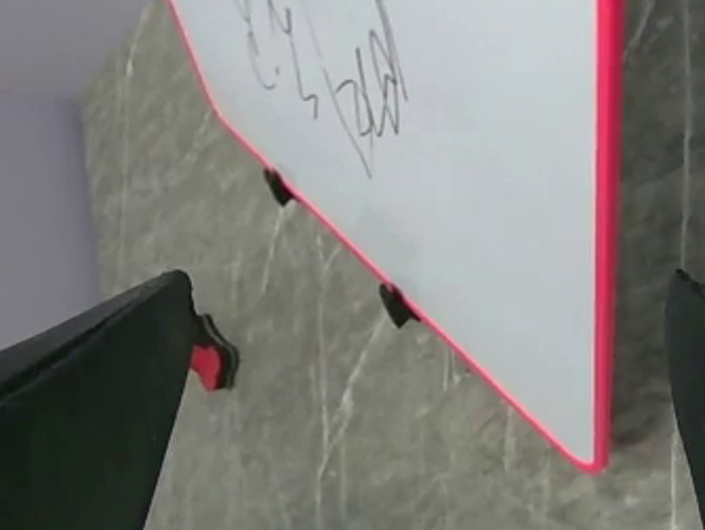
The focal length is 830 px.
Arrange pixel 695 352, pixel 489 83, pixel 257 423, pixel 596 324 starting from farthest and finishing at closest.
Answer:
pixel 257 423, pixel 596 324, pixel 489 83, pixel 695 352

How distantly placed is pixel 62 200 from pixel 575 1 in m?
0.848

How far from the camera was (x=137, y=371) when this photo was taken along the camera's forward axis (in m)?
0.132

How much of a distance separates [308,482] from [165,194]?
32.7 centimetres

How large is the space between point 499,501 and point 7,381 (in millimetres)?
416

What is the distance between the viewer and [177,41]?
794mm

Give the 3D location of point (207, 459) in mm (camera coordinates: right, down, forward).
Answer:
(-123, 167, 749)

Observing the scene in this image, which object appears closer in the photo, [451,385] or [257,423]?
[451,385]

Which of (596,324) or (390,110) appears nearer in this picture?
(596,324)

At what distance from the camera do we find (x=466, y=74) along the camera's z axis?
286mm

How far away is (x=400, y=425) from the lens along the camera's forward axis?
21.53 inches

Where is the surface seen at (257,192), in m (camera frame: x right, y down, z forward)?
(-0.075, -0.060, 0.681)

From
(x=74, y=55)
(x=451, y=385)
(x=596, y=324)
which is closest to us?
(x=596, y=324)

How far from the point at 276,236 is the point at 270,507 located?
0.211 meters

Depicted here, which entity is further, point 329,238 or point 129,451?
point 329,238

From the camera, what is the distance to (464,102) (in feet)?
0.980

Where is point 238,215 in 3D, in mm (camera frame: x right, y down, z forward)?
(-93, -42, 705)

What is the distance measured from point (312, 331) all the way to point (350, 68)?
0.941ft

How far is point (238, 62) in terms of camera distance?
524 millimetres

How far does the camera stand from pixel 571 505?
43.9 cm

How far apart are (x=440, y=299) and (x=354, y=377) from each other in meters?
0.156

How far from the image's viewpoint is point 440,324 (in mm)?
472

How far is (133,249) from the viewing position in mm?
870
